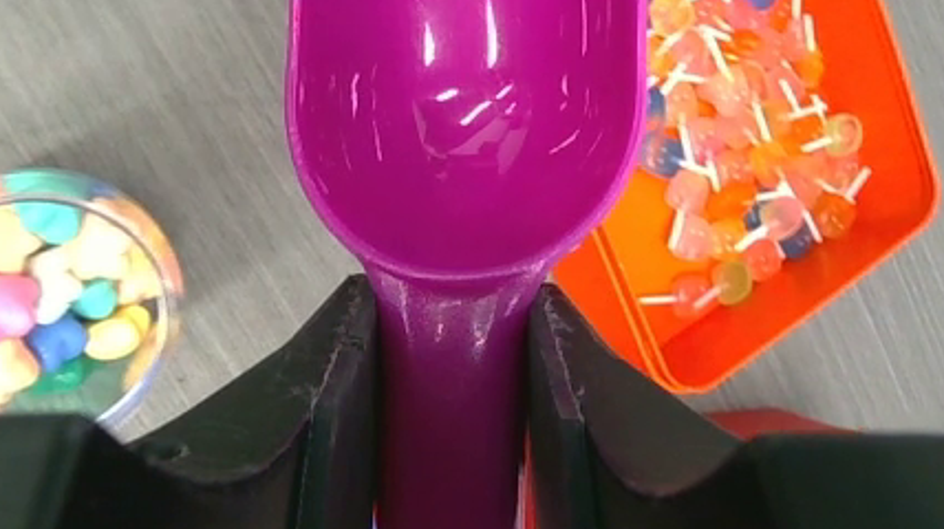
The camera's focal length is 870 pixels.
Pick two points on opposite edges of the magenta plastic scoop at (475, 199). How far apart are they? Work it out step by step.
Real span ≈ 4.6 cm
Edge pixels: (309, 195), (608, 203)
Span in pixels = √((608 - 309)² + (203 - 195)²) = 299 px
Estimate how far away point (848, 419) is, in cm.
47.5
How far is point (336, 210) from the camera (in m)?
0.132
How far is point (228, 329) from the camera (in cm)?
33.6
